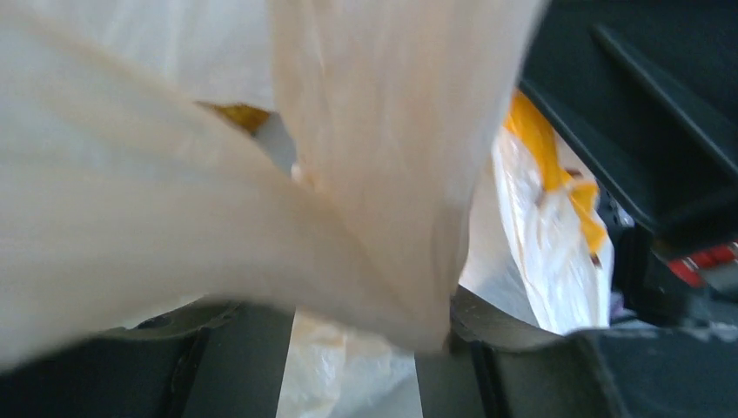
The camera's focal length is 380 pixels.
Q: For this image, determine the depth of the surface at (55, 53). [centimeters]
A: 13.2
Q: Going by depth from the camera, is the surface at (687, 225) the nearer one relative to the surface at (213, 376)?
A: no
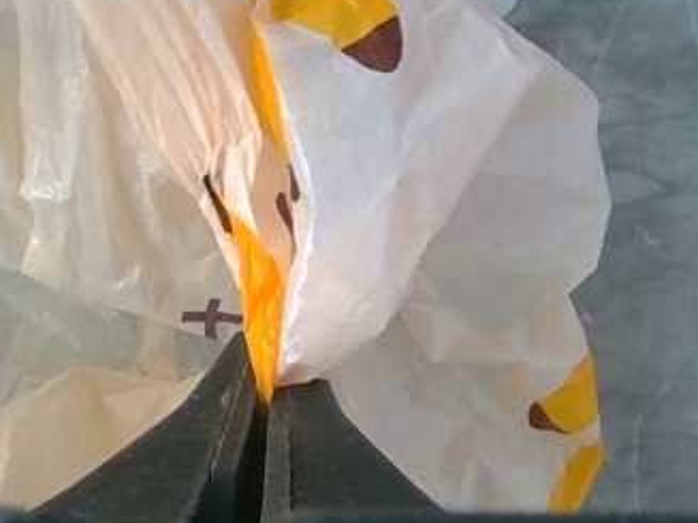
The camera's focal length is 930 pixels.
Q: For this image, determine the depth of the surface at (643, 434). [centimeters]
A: 20.4
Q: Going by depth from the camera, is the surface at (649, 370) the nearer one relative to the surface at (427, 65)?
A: no
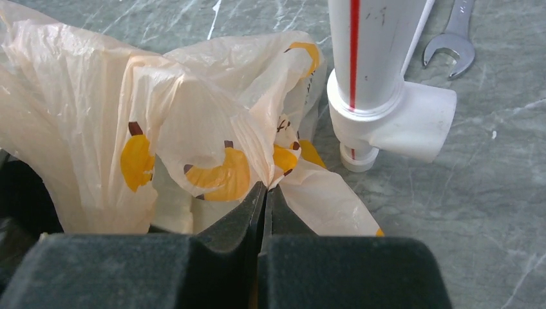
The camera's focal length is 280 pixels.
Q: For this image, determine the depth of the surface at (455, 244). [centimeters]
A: 25.1
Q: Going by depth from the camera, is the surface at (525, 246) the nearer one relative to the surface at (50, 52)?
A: no
